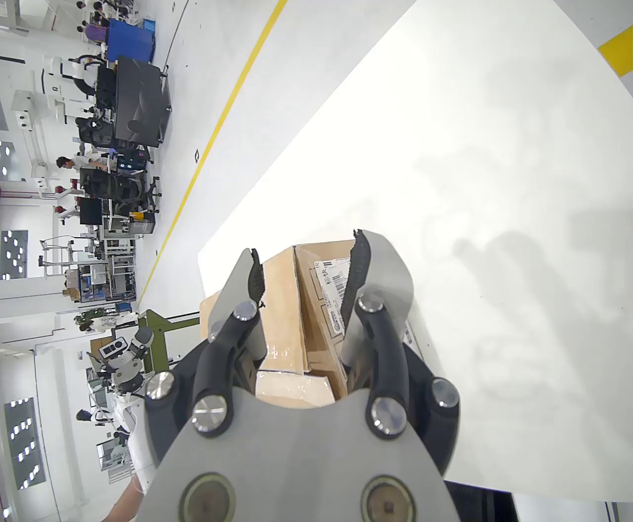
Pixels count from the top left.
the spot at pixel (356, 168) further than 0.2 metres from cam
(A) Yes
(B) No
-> (A)
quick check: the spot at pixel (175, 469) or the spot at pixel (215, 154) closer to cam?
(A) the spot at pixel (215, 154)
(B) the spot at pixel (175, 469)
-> (B)
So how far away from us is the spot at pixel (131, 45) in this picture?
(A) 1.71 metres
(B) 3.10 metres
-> (B)
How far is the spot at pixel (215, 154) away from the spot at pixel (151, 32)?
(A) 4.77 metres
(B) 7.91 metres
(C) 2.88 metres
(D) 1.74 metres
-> (C)
